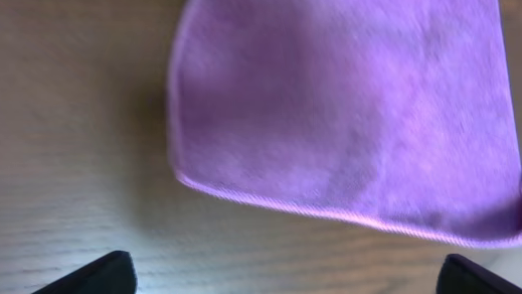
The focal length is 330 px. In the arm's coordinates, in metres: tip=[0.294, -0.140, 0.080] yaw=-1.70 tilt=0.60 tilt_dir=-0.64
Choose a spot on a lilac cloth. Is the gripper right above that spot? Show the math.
Lilac cloth: pixel (342, 112)
Where the gripper would land: (229, 223)
Gap right in the picture: about 0.066 m
Gap up in the picture: about 0.065 m
Picture right, in the arm's axes = (cos(yaw), sin(yaw)) = (cos(-1.70), sin(-1.70)) = (-0.129, -0.992)
Picture up, in the arm's axes = (-sin(yaw), cos(yaw)) = (0.992, -0.129)
Move = gap right * picture right + gap up * picture up = 0.066 * (-0.129, -0.992) + 0.065 * (0.992, -0.129) = (0.056, -0.074) m
Goal = tip + move = (0.294, -0.140) + (0.056, -0.074) = (0.350, -0.214) m
Distance to move = sqrt(0.056^2 + (-0.074)^2) = 0.093 m
Lined up (within 0.02 m)? 0.093 >= 0.02, so no
